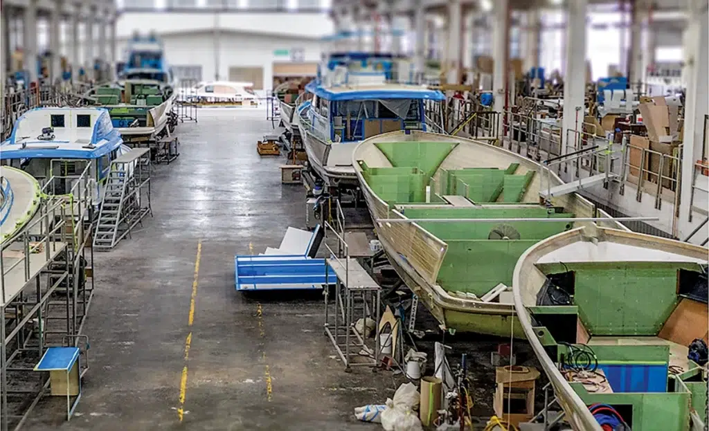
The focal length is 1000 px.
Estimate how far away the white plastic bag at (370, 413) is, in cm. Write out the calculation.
Edge pixels: (354, 409), (384, 409)
Real size: about 35.9 cm
Apparent size = 384 - 354 = 30 px
Distance = focal length * real size / apparent size = 1000 * 35.9 / 30 = 1196.7 cm
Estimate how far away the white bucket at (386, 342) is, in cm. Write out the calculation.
Edge pixels: (385, 333), (385, 354)
Real size: about 30.0 cm
Apparent size = 354 - 333 = 21 px
Distance = focal length * real size / apparent size = 1000 * 30.0 / 21 = 1428.6 cm
